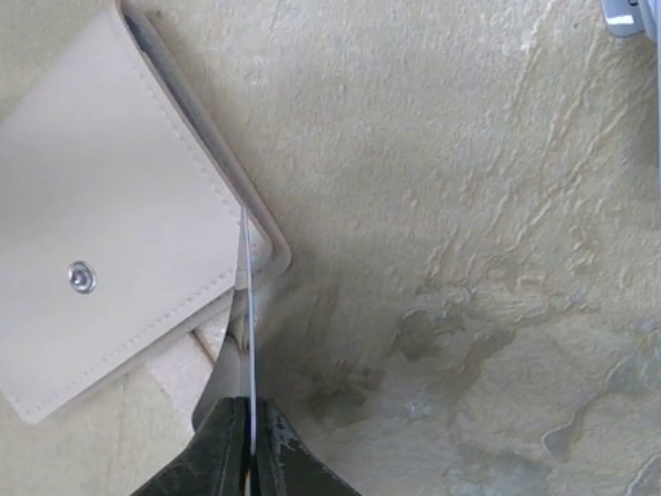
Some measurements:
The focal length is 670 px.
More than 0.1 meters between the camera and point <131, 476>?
yes
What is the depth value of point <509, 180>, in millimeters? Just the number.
151
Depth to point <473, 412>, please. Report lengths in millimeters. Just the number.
164
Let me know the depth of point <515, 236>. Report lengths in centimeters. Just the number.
15.3
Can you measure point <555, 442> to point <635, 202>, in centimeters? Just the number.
5.7
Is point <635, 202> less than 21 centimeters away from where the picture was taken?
yes
